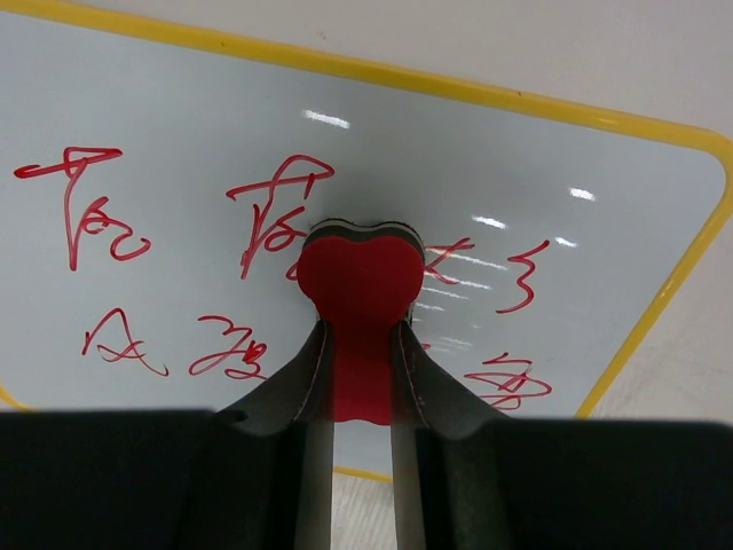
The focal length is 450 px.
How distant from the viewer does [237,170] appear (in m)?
0.156

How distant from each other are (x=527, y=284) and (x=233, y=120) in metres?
0.122

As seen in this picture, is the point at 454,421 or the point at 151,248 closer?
the point at 454,421

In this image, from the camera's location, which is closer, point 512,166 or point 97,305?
point 512,166

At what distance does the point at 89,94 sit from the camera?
14.4 centimetres

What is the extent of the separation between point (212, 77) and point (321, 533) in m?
0.131

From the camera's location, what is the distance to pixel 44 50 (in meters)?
0.138

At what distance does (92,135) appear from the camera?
153 millimetres

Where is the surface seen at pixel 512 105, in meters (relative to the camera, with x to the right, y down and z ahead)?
(0.045, -0.054, 0.137)

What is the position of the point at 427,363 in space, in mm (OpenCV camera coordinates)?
(14, 19, 104)

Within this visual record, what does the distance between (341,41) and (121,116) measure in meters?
0.077

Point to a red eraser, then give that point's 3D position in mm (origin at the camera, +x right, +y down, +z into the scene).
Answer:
(361, 276), at (-2, -1, 134)

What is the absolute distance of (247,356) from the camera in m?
0.209

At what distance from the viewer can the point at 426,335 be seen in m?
0.192

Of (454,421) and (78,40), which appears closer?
(454,421)

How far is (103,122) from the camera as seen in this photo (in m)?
0.149

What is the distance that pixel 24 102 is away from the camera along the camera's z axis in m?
0.148

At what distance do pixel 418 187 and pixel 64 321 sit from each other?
0.175 meters
